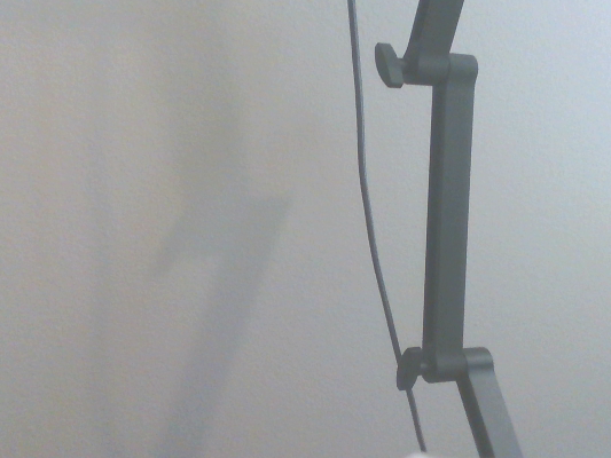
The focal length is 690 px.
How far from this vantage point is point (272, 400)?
717 mm

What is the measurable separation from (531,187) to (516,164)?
34 millimetres

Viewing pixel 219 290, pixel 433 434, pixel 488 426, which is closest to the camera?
pixel 488 426

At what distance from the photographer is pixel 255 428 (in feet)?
2.37

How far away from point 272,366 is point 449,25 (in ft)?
1.23

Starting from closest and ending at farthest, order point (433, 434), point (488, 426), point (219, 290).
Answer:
point (488, 426), point (219, 290), point (433, 434)

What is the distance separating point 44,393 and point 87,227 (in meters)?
0.16

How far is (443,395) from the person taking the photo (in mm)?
783

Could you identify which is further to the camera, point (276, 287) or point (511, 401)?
point (511, 401)

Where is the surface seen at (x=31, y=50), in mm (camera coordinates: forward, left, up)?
(545, 215, 140)

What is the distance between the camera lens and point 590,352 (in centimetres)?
84.9

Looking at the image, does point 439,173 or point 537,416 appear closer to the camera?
point 439,173

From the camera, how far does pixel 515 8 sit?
2.215 feet

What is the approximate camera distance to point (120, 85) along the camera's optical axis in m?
0.57

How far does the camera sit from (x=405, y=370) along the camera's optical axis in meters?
0.56

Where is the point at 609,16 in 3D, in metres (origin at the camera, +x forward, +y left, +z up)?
(0.709, -0.304, 0.214)

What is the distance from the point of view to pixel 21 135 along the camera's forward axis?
22.08 inches

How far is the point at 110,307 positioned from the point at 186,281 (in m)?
0.07

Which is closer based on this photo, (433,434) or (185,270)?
(185,270)

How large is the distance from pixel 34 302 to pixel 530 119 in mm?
511

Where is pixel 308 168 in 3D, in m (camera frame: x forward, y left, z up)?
(0.649, -0.003, 0.057)

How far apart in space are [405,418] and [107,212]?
404 mm

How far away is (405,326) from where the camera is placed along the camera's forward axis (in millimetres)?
740
